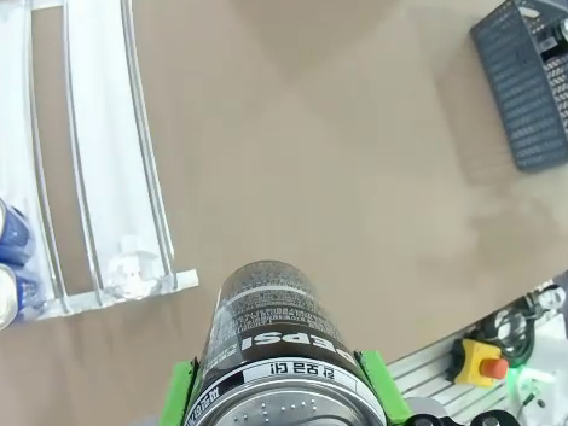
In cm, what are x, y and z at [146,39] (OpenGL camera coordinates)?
(-16.1, 21.2, -48.1)

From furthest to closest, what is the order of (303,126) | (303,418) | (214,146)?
(303,126), (214,146), (303,418)

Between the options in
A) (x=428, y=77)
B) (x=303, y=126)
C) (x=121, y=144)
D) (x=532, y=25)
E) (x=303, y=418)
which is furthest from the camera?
(x=532, y=25)

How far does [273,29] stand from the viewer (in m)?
0.55

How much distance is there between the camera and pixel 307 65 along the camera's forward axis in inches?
21.95

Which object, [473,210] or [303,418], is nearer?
[303,418]

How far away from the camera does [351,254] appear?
1.734 ft

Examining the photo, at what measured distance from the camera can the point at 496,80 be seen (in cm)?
68.8

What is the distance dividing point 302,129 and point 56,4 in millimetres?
348

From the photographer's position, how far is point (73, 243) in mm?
407

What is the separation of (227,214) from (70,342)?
0.22 meters

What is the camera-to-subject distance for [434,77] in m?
0.65

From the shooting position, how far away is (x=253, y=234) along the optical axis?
48.6 cm

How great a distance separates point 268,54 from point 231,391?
50.7cm

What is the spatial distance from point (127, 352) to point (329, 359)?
0.36 m

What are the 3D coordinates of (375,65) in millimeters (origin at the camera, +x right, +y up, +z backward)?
(132, 215, -603)

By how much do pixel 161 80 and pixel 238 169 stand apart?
0.457 feet

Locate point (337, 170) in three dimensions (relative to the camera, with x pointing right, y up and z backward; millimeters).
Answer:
(67, 54, -543)

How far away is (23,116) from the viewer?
40.7 centimetres

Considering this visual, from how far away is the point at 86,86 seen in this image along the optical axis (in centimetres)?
44.1

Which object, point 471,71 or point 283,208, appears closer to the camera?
point 283,208

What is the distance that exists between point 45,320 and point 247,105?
1.087ft

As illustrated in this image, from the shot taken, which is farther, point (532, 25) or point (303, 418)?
point (532, 25)
